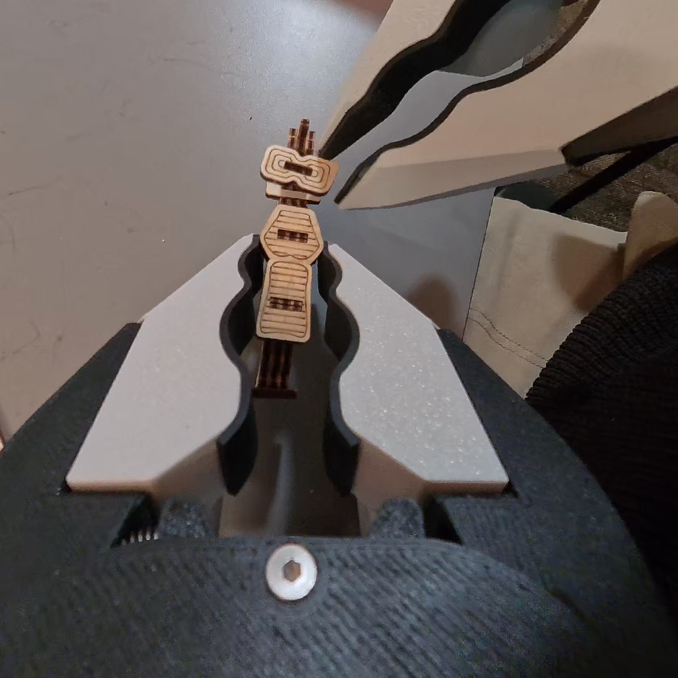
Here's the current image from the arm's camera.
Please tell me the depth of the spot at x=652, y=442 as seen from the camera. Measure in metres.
0.182m
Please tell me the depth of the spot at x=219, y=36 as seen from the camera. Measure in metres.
0.171m
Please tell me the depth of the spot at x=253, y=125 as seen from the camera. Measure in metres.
0.168m
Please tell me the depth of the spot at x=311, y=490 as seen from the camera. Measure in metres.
0.152m
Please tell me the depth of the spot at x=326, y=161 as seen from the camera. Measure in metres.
0.131m
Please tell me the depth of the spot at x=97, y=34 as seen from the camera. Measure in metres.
0.158m
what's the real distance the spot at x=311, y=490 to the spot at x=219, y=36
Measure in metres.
0.194m
